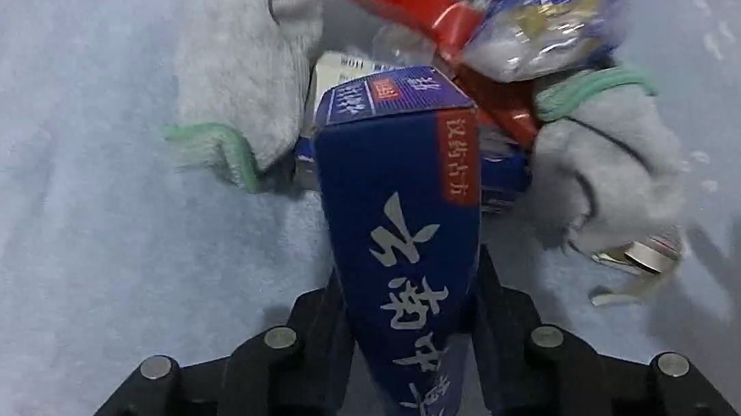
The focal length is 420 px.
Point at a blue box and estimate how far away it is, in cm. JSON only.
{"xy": [394, 145], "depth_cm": 7.2}
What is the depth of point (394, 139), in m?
0.072
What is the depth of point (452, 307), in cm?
8.7
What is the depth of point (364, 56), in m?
0.187
